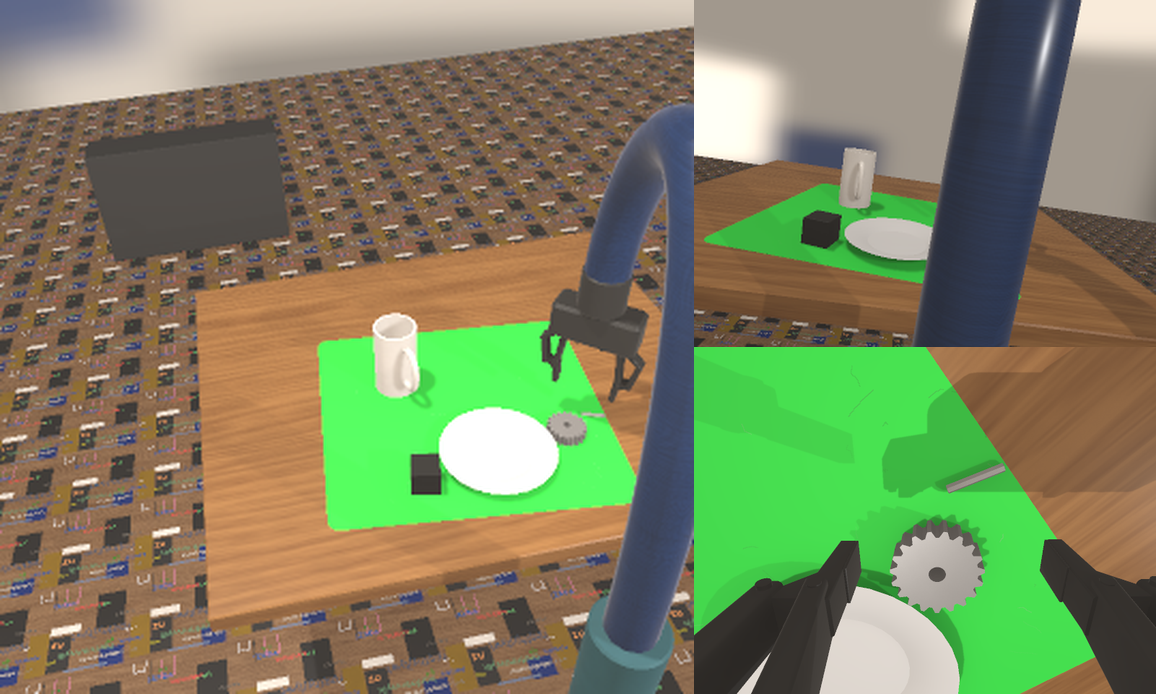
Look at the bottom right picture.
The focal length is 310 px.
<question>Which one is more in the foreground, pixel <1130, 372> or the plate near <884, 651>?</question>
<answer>Pixel <1130, 372>.</answer>
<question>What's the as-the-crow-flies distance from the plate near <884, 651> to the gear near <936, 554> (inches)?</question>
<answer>3.7 inches.</answer>
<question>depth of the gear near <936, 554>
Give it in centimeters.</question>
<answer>17.5 centimeters.</answer>
